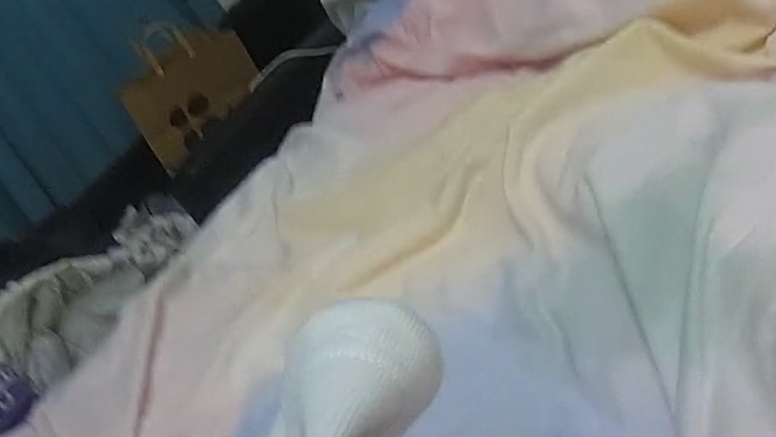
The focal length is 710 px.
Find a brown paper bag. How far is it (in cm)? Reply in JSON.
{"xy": [196, 80], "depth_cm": 143.4}
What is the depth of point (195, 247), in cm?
62.6
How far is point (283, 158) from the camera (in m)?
0.685
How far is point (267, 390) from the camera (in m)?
0.403
